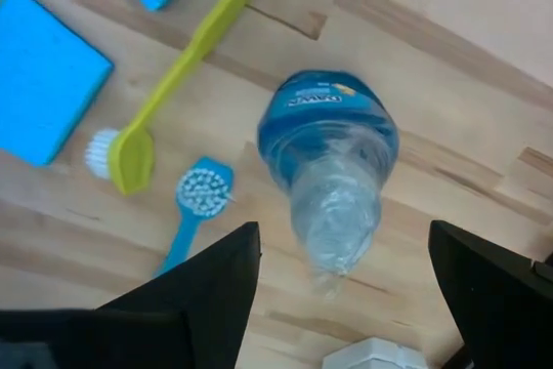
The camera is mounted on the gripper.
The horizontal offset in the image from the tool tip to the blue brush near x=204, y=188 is ten centimetres left.
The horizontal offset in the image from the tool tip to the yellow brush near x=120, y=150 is fifteen centimetres left.
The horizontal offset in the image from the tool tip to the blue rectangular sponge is nineteen centimetres left.
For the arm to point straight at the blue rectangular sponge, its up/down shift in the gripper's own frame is five centimetres up.
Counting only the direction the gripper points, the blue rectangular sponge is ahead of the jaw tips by thirteen centimetres.
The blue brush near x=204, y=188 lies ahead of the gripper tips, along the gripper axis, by thirteen centimetres.
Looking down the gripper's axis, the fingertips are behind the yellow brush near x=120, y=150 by twelve centimetres.
